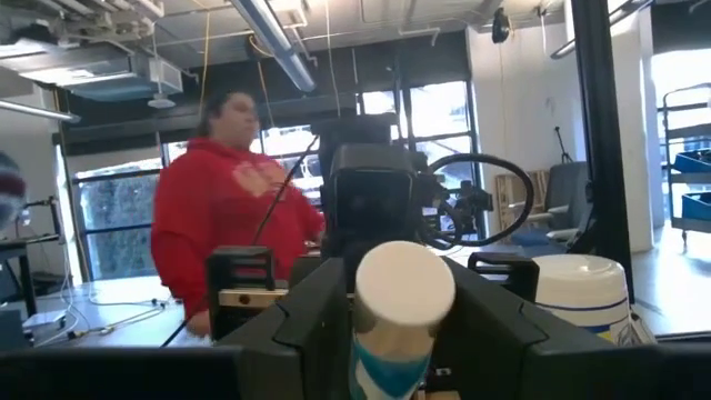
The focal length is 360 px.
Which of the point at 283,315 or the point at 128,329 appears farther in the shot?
the point at 128,329

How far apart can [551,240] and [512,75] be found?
2484 mm

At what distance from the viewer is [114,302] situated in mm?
3945

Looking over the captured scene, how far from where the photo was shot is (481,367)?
0.238 feet

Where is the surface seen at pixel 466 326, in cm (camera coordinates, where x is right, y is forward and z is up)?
(2.4, 7.9, -2.7)

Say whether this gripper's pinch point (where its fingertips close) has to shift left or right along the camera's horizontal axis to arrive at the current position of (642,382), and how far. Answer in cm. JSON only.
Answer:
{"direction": "right", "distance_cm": 1.9}

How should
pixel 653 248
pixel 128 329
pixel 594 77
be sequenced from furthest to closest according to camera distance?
pixel 653 248 > pixel 128 329 > pixel 594 77

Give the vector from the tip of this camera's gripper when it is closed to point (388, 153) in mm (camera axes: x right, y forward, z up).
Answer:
(8, 99, 48)

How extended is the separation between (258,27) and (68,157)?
3285mm

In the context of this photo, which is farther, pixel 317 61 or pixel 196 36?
pixel 317 61

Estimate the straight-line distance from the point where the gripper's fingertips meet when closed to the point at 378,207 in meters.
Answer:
0.099

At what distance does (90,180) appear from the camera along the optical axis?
4499 millimetres

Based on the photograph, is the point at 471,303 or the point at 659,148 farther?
the point at 659,148

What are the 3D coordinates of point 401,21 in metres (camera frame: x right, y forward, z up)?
(0.487, 3.981, 2.021)

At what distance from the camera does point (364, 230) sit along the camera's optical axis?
0.215 m

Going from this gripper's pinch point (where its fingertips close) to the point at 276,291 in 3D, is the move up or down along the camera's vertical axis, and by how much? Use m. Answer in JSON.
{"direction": "down", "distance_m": 0.032}

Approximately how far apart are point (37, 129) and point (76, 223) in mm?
1211

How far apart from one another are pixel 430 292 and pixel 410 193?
0.426 feet

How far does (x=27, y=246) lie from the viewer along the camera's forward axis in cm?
343.3

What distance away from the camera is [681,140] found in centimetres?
366.5

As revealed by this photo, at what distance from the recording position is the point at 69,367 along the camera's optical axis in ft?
0.114

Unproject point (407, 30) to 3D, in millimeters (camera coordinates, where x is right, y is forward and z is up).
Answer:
(571, 4150, 2002)

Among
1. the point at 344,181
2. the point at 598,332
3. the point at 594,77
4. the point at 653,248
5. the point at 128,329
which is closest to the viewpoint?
the point at 344,181

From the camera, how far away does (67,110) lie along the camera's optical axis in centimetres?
445.1

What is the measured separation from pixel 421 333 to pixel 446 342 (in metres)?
0.021

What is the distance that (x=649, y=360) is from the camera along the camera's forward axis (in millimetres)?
36

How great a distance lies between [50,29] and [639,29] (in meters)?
5.808
